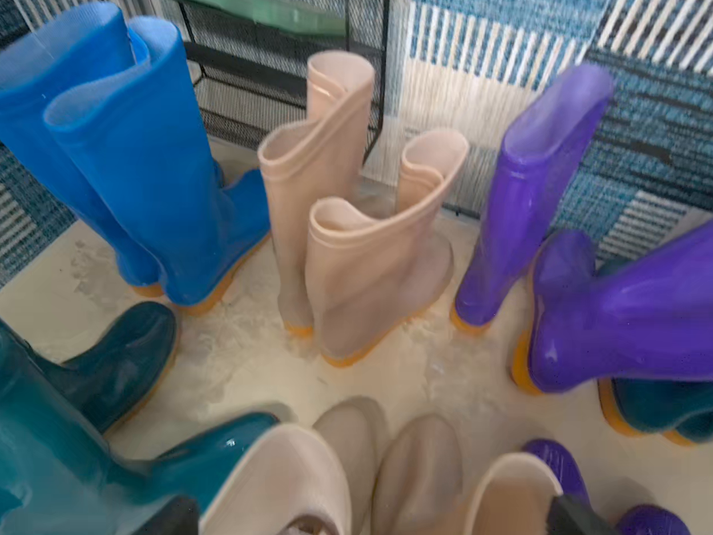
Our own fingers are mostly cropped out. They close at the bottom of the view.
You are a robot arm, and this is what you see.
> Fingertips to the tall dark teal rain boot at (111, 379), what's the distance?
41.0 cm
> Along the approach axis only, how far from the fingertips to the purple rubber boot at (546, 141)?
25.6 cm
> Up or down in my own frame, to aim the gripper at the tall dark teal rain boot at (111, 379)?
Down
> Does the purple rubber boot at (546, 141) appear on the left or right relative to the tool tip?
Right
